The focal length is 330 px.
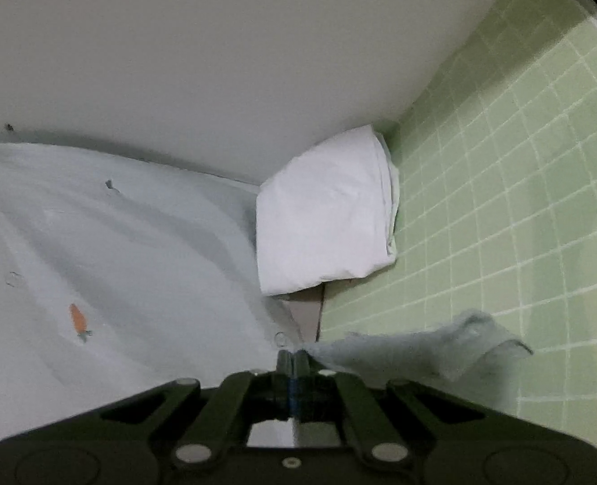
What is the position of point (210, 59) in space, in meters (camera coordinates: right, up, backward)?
(-0.125, 0.270, -0.423)

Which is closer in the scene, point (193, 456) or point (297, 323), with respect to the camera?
point (193, 456)

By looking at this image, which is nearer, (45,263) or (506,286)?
(506,286)

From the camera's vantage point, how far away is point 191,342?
0.561m

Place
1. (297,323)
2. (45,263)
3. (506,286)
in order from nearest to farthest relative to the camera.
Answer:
(506,286) → (45,263) → (297,323)

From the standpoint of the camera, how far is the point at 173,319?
0.563 meters

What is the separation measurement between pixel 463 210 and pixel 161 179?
58.8 cm

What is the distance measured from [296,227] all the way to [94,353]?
0.422 meters

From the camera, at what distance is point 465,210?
0.330 m

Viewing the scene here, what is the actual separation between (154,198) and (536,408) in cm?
69.6

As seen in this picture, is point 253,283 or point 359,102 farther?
point 253,283

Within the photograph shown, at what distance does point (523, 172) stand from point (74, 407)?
694 mm

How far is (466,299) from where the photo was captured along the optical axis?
0.296 metres

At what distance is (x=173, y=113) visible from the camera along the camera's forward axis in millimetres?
529

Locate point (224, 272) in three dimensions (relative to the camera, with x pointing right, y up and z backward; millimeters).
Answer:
(-146, -58, -644)

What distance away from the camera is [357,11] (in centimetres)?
34.0

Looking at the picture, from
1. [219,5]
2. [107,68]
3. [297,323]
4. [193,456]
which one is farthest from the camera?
[297,323]

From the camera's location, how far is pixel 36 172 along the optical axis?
55.2cm

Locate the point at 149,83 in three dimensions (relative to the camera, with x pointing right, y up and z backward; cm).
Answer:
(-24.0, 26.5, -46.2)

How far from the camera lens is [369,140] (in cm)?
50.1

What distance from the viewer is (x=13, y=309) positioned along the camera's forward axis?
43.9 centimetres

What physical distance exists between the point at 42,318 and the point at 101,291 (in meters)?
0.130

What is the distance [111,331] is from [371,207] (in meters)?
0.479
